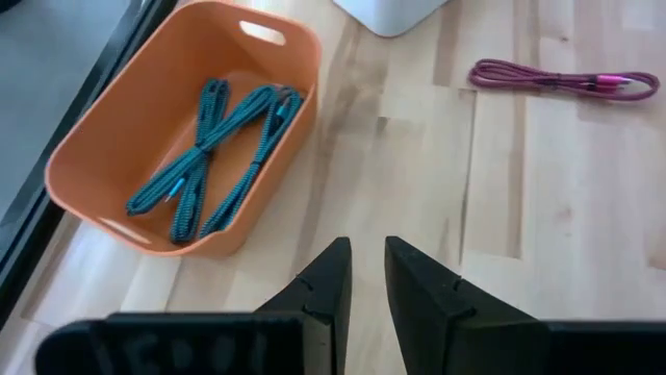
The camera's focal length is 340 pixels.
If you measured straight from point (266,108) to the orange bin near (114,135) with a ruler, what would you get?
Around 129 mm
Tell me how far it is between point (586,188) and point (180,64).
Around 369 mm
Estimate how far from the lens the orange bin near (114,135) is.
Around 278 mm
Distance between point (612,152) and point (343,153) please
Around 228 mm
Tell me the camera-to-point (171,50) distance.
Around 298 mm
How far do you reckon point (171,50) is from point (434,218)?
Around 272 mm
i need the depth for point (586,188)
Around 273 mm
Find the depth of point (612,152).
Around 281 mm
